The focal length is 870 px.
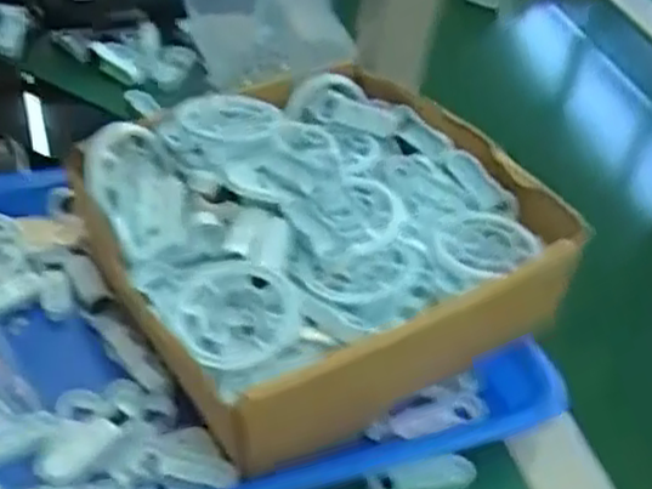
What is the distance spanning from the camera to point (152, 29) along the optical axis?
0.641m

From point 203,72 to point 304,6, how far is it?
0.087 meters

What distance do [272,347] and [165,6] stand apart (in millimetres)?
378

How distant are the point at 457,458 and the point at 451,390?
4.2 cm

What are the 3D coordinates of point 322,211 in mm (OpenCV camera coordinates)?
(-2, -16, 424)

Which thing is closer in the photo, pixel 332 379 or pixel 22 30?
pixel 332 379

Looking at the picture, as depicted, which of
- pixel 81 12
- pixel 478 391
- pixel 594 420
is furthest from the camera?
pixel 594 420

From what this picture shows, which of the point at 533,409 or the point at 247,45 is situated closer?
the point at 533,409

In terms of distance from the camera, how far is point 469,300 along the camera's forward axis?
1.267ft

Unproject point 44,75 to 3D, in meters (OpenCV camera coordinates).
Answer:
(-0.202, -0.121, 0.621)

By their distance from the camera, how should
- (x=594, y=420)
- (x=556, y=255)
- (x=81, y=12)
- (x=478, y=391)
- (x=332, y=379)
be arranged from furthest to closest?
(x=594, y=420) > (x=81, y=12) > (x=478, y=391) > (x=556, y=255) > (x=332, y=379)

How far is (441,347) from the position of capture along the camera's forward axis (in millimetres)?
400

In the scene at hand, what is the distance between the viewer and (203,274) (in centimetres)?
40.4

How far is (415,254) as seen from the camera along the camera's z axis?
1.398ft

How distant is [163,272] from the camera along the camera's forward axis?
41.6 centimetres

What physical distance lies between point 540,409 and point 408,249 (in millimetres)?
102

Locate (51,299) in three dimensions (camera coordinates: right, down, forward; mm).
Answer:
(-146, 29, 462)

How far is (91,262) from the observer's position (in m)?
0.486

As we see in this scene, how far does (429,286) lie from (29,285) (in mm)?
214

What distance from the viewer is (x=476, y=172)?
1.557 ft

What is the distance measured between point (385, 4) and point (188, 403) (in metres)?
0.287

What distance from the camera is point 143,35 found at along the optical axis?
0.645m

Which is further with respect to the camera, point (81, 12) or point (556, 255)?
point (81, 12)
